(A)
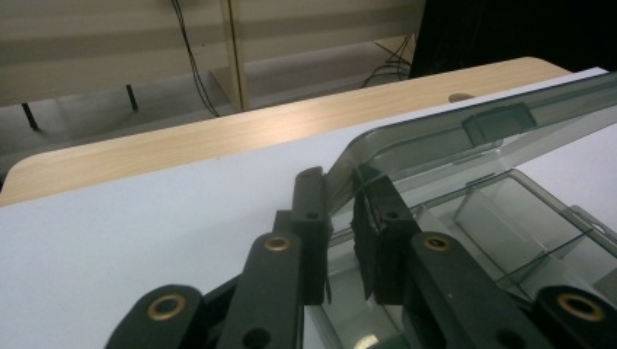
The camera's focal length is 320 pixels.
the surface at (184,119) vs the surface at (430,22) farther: the surface at (184,119)
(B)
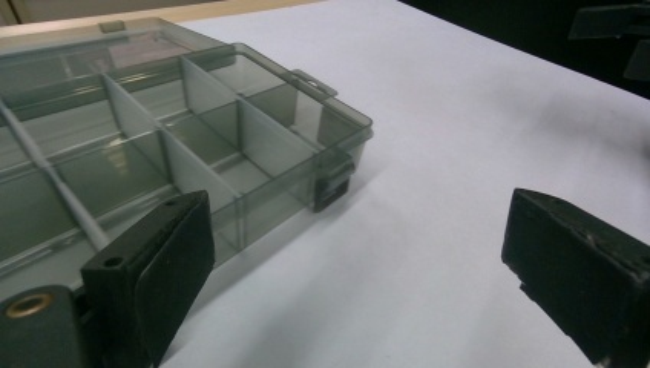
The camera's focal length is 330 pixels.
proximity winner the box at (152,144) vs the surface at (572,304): the surface at (572,304)
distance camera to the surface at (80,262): 15.1 cm
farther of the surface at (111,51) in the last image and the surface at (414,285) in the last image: the surface at (111,51) in the last image
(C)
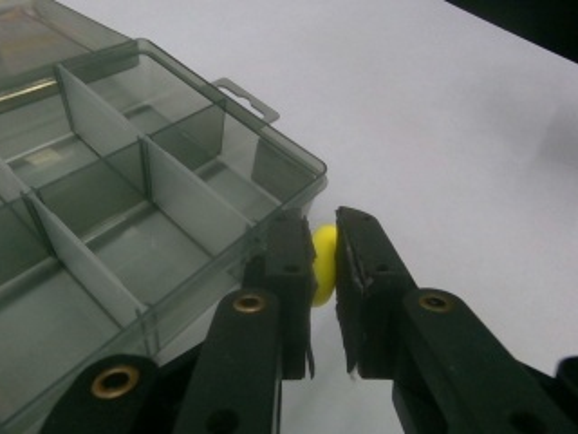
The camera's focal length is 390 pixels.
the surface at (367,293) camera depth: 7.5 cm
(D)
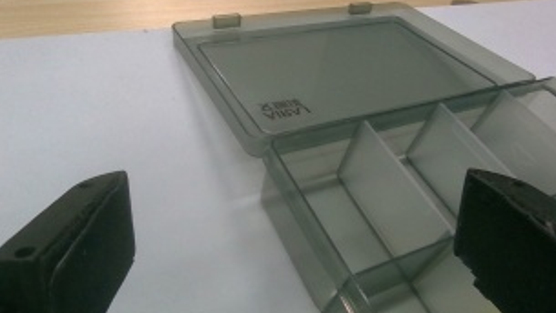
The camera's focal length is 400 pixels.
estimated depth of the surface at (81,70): 23.1 cm
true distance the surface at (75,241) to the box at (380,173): 14.0 cm
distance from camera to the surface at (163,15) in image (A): 113.8 cm
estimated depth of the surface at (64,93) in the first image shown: 116.9 cm
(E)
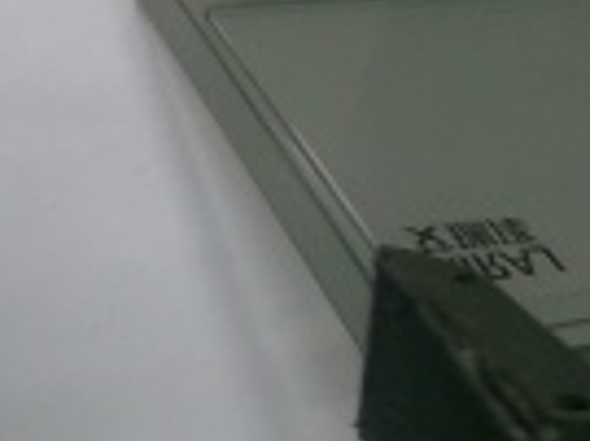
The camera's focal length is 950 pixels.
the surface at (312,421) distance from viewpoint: 16.9 cm
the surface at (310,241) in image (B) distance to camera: 18.1 cm
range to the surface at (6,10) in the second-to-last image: 29.3 cm
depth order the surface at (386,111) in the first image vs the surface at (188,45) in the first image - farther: the surface at (188,45) in the first image
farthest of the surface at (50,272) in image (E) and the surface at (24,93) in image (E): the surface at (24,93) in image (E)
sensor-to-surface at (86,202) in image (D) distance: 7.4 cm
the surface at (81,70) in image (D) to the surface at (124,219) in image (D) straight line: 18.0 cm
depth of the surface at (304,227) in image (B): 18.7 cm
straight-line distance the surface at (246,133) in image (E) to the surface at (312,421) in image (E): 6.4 cm
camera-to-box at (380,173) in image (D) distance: 18.0 cm
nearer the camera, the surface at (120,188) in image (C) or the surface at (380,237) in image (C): the surface at (380,237) in image (C)
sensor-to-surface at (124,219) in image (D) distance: 8.5 cm
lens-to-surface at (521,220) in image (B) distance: 8.7 cm
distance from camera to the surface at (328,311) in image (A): 20.4 cm
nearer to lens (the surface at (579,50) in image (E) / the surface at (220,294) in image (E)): the surface at (220,294) in image (E)
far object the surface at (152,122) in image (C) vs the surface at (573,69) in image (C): the surface at (573,69) in image (C)
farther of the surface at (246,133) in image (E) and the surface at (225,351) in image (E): the surface at (246,133) in image (E)
